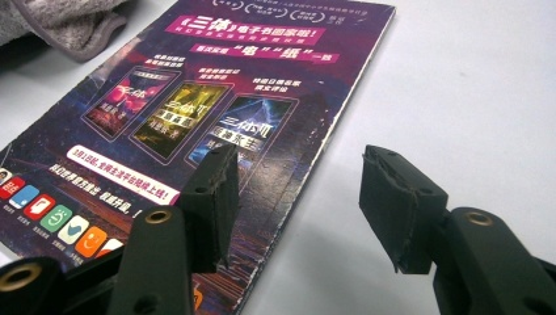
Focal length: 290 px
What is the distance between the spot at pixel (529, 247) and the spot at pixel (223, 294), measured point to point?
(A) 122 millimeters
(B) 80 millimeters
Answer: A
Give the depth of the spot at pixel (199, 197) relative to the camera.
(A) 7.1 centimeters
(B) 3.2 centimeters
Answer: A
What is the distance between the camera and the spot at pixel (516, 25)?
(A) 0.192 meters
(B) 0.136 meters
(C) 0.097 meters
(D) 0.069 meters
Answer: A
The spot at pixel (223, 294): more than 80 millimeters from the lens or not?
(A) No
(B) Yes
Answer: B
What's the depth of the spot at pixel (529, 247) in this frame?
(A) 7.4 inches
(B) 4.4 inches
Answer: B
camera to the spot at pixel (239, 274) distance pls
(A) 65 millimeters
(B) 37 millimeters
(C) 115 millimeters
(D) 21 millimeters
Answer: C
